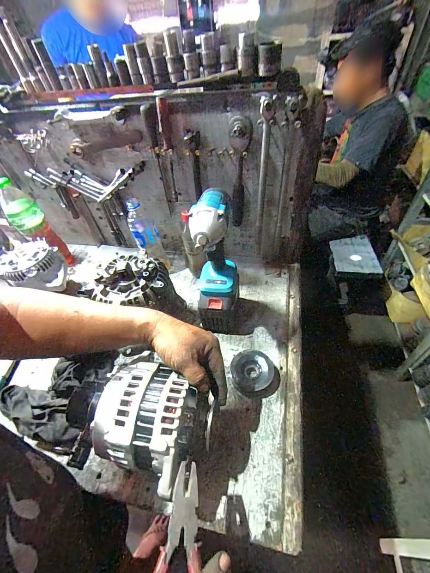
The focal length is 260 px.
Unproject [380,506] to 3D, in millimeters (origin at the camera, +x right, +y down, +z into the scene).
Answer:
(678, 901, 1099)

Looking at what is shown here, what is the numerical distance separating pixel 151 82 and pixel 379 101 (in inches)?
40.91

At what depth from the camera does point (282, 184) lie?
1.883 feet

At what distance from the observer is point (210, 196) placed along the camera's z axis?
1.375 ft

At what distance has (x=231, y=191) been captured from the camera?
61.3 cm

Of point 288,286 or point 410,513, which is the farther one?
point 410,513

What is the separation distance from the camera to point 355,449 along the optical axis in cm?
126.1

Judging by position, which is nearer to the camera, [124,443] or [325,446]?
[124,443]

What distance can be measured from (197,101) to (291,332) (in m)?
0.509

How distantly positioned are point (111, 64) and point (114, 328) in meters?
0.492

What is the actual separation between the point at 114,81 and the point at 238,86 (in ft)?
0.786

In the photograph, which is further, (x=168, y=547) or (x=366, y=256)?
(x=366, y=256)

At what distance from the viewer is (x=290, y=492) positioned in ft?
1.288

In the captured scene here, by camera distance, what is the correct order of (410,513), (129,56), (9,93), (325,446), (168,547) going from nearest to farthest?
(168,547) < (129,56) < (9,93) < (410,513) < (325,446)

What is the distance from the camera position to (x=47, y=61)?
19.42 inches

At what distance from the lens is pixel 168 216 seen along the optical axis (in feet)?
2.336

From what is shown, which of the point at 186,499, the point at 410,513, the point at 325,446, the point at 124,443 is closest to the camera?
the point at 186,499

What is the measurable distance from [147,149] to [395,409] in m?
1.516

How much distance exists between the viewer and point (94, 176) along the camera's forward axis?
0.644 metres

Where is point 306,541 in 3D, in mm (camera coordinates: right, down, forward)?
(378, 1053, 1109)

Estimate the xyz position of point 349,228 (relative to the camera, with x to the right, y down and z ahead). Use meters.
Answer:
(0.707, -0.309, 1.364)

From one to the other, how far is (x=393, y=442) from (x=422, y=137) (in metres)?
1.476

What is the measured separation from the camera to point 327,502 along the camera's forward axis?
117.2 cm
